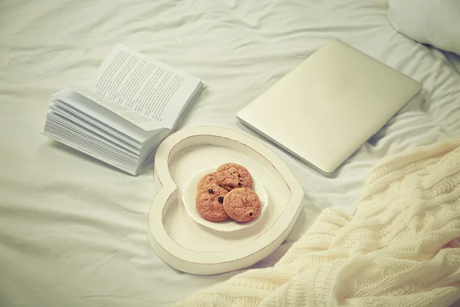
> How long do you think the silver laptop lid located at <329, 104> is?
Maybe 0.34 m.
> How long do you think the open book located at <123, 109> is?
Maybe 0.31 m.
> what depth is the silver laptop lid located at <329, 104> at
About 1.45 m from the camera.
> distance camera the open book located at <123, 109>
1.36 m, roughly.
> The silver laptop lid located at <329, 104> is how far from the open book located at <123, 109>?
Roughly 0.43 m in a straight line.
